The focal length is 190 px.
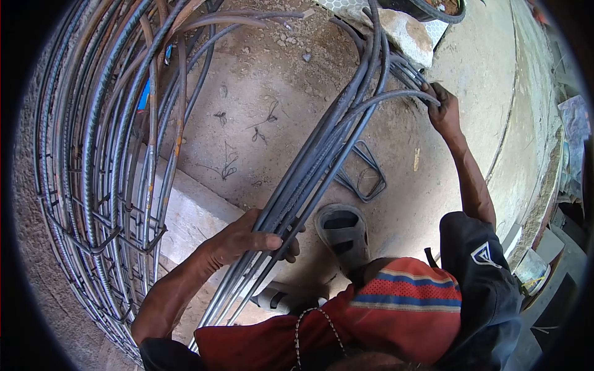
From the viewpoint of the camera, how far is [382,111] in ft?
1.254

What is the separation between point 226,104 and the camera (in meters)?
0.341

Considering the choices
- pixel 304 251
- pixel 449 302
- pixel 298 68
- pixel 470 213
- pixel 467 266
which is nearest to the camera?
pixel 449 302

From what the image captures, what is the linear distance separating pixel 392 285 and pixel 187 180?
0.402 metres

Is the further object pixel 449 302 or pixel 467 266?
pixel 467 266

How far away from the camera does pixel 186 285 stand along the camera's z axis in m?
0.184

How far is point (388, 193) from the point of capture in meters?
0.450

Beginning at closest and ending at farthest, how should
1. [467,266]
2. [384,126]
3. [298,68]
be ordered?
[467,266] → [298,68] → [384,126]

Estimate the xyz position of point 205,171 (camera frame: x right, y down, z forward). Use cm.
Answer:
(-21.7, -2.7, 38.1)

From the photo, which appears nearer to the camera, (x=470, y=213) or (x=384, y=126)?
(x=470, y=213)

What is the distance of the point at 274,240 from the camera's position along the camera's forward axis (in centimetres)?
18.4

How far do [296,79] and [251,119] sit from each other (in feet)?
0.395

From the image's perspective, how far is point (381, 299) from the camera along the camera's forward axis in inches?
4.71

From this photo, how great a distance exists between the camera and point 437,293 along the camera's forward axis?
0.108 meters

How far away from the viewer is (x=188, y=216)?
326 millimetres

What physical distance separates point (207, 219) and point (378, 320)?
33.2 cm

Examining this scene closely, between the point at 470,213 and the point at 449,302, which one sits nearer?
the point at 449,302

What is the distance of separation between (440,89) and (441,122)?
0.207ft

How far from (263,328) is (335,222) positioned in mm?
287

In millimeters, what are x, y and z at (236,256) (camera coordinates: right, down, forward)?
(-77, 82, 195)

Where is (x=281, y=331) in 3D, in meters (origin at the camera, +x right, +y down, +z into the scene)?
(-0.037, 0.240, 0.240)

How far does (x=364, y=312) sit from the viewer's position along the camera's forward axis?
4.76 inches

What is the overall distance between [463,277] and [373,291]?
111 millimetres
